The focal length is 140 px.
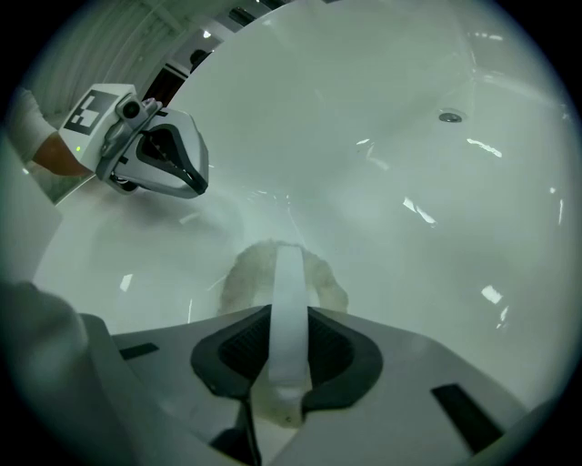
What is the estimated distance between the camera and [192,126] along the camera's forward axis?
9.4 cm

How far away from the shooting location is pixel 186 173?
0.095 meters

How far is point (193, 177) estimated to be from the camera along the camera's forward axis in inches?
3.89

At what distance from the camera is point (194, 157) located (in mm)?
95
